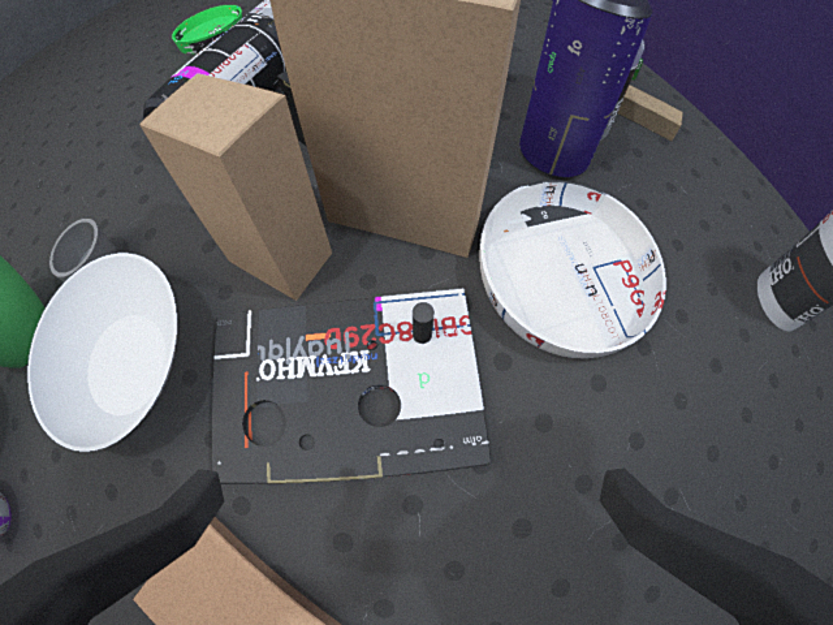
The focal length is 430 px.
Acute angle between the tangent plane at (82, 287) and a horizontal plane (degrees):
57°
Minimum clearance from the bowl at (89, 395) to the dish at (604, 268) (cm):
16.0 cm
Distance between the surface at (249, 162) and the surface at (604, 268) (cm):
20.4 cm
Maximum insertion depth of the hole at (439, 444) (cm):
0.3 cm
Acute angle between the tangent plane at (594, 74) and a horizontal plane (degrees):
90°
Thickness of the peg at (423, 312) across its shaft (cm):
1.0 cm
